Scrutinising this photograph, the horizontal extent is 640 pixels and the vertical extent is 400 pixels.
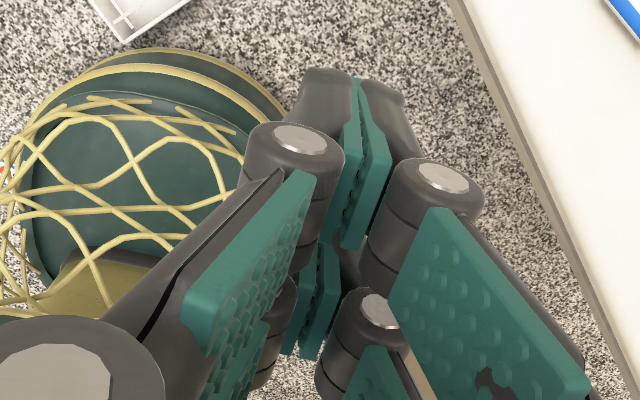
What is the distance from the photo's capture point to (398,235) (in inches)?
3.45

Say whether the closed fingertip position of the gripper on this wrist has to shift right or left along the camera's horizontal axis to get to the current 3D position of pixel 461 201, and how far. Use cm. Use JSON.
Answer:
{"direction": "right", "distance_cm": 2.0}

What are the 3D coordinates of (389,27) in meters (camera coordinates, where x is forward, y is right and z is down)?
(1.012, 0.131, -0.326)

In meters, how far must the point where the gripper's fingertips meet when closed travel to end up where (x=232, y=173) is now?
0.812

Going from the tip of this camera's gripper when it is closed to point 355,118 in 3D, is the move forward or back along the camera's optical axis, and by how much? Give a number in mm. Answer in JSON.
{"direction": "back", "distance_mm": 24}

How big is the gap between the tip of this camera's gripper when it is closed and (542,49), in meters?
0.246

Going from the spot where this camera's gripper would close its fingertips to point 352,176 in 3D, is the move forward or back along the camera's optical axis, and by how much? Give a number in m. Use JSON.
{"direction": "back", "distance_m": 0.036}

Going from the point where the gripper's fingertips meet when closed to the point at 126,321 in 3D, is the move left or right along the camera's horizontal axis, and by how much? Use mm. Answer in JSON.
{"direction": "left", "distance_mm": 20}

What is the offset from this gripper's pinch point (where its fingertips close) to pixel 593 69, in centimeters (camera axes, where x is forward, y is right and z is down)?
(19.4, 16.3, -7.7)

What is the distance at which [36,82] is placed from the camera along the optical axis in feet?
3.563

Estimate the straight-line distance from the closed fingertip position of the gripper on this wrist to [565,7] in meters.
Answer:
0.250

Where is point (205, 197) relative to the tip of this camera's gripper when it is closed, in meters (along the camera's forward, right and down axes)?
(0.821, -0.205, -0.003)

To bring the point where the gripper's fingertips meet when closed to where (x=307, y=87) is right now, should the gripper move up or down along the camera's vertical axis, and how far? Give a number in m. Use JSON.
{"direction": "up", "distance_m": 0.023}

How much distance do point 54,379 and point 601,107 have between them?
0.362m

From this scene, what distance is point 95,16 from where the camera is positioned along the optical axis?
1.019m

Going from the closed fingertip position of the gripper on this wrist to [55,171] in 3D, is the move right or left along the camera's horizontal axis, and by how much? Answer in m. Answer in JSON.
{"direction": "left", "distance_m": 0.372}

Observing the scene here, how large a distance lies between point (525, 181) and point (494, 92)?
0.807 meters

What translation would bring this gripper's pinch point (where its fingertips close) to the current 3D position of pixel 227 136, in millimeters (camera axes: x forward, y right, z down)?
(754, -154, -103)

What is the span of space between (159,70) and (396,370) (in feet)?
2.957

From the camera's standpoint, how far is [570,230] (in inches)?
15.76
